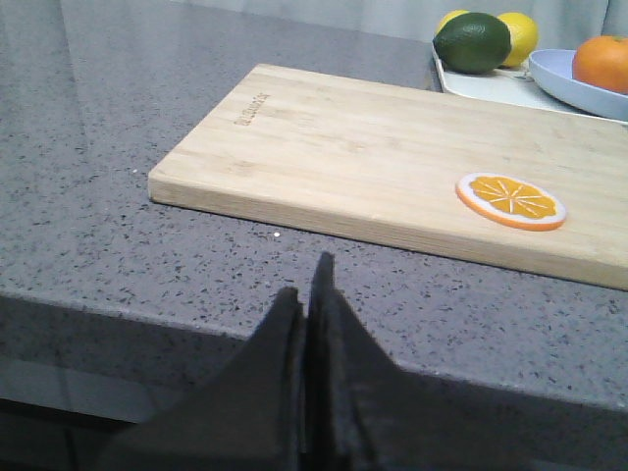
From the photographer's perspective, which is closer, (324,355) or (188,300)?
(324,355)

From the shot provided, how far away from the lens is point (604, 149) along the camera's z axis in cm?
36.7

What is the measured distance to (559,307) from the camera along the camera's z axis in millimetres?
224

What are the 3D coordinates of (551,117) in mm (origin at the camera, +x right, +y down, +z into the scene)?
(205, -83, 419)

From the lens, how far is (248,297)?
204mm

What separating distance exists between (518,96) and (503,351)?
397 millimetres

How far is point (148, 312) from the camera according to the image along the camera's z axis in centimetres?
19.0

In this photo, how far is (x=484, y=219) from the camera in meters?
0.25

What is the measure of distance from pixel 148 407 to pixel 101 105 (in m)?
0.25

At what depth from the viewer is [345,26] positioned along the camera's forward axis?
2.415 ft

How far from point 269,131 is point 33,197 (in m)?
0.14

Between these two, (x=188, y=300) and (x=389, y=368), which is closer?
(x=389, y=368)

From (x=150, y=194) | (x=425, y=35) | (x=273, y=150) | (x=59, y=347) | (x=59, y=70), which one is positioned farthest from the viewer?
(x=425, y=35)

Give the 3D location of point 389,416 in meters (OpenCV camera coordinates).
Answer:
(0.010, 0.028, 0.067)

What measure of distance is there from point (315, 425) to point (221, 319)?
0.343 ft

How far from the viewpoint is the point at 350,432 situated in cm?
6.7

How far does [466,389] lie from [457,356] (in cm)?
1.3

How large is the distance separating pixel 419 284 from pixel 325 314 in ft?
0.42

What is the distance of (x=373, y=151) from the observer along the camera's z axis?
31.1 cm

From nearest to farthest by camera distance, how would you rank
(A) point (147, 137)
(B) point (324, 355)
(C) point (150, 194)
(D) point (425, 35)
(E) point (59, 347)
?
1. (B) point (324, 355)
2. (E) point (59, 347)
3. (C) point (150, 194)
4. (A) point (147, 137)
5. (D) point (425, 35)

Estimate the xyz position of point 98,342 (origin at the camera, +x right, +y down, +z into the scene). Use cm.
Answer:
(-8.7, 5.2, 19.5)

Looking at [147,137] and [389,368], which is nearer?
[389,368]

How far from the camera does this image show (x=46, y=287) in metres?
0.20
